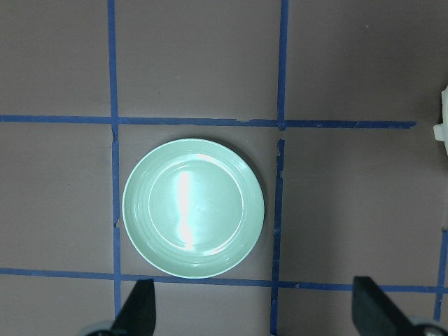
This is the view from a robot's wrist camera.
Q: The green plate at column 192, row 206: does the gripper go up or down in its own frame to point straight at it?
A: Down
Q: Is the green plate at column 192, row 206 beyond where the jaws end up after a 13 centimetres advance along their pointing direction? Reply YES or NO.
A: YES
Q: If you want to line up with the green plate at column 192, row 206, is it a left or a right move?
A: Left
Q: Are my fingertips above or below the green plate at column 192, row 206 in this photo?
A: Below
